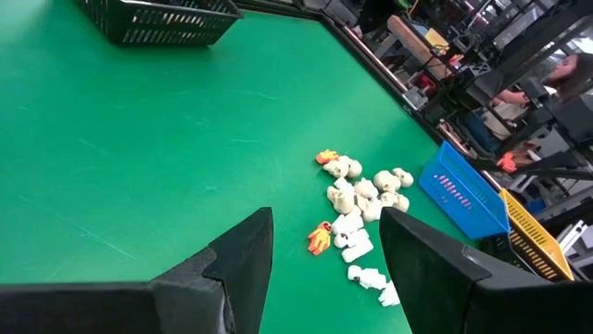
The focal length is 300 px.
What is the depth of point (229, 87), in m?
0.339
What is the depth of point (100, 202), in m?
0.170
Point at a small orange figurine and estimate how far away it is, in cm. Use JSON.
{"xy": [320, 236], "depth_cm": 26.6}
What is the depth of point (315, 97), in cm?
47.2
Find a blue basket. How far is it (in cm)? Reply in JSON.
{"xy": [454, 185], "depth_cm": 45.3}
